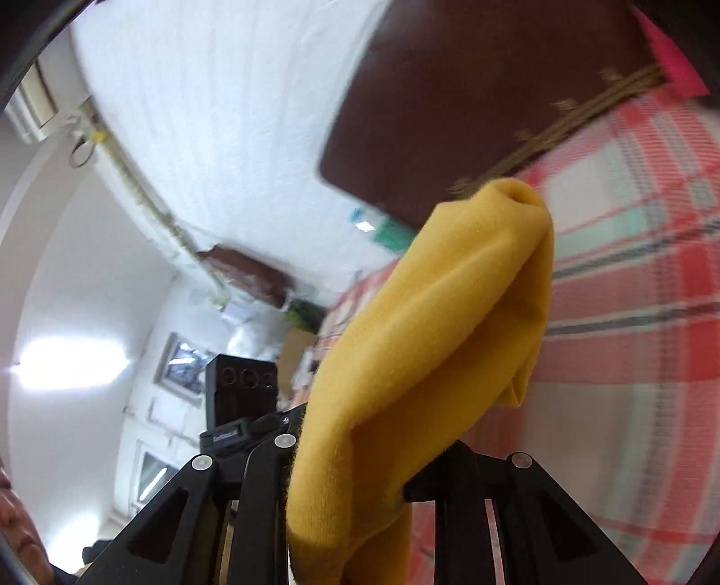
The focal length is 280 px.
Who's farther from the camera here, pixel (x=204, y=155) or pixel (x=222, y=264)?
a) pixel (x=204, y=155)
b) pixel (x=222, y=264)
b) pixel (x=222, y=264)
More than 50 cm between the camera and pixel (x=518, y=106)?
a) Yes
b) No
b) No
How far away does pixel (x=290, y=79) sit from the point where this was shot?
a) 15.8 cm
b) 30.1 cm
b) 30.1 cm
